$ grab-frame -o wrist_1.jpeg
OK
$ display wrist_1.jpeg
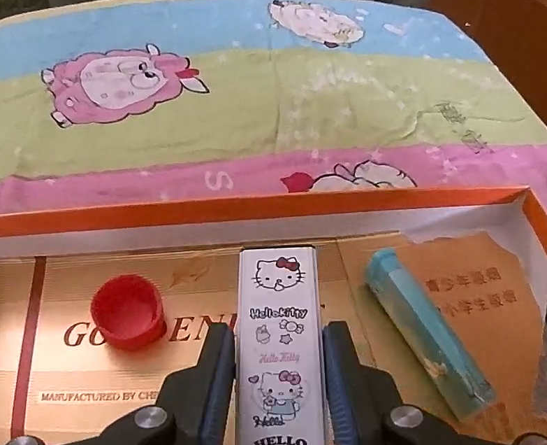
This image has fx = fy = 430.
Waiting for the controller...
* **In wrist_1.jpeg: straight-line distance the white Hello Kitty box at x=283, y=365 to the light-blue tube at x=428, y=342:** 0.077 m
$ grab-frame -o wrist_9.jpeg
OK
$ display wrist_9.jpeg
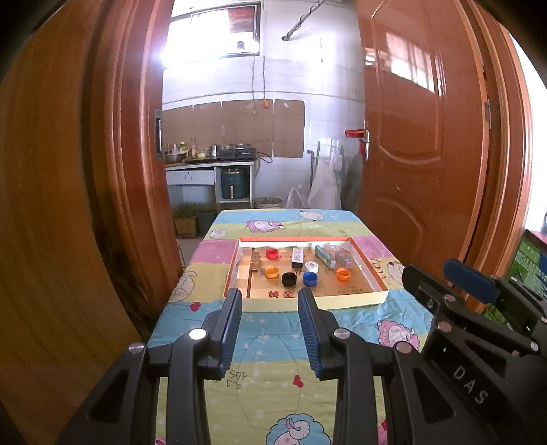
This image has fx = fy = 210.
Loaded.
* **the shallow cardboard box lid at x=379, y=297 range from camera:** 0.343 m
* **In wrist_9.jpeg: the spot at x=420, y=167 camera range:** 0.644 m
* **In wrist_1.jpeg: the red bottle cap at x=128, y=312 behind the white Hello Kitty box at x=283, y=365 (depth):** 0.057 m
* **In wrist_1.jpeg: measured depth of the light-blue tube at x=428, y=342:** 0.163 m
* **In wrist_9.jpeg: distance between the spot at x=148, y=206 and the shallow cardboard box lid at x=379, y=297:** 0.445 m
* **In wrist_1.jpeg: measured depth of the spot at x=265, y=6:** 0.398 m
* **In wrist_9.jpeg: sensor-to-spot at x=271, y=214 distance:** 0.786 m
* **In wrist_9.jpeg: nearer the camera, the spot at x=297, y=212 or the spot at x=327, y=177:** the spot at x=297, y=212
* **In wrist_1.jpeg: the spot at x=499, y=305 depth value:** 0.196 m
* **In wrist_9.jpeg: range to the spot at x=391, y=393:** 0.053 m
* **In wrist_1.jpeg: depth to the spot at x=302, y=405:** 0.109 m
